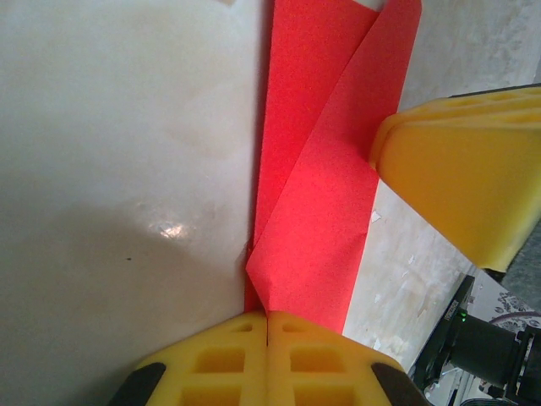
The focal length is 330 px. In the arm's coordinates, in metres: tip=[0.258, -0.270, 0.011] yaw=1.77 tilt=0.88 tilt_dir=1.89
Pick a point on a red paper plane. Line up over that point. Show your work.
Red paper plane: pixel (320, 170)
Going straight down, the gripper lands at: (261, 323)
Error right in the image ≈ 0.022 m
Error up in the image ≈ 0.040 m
Image right, in the arm's axes = (cos(yaw), sin(yaw)) = (cos(1.77), sin(1.77)) = (-0.198, 0.980)
Image up, in the arm's axes = (-sin(yaw), cos(yaw)) = (-0.980, -0.198)
Move = error right × image right + error up × image up = 0.022 × (-0.198, 0.980) + 0.040 × (-0.980, -0.198) = (-0.044, 0.014) m
Target = tip + move = (0.258, -0.270) + (-0.044, 0.014) = (0.214, -0.256) m
Length of the move = √((-0.044)² + 0.014²) = 0.046 m
Lined up before moving (within 0.02 m)? 0.046 ≥ 0.02, so no
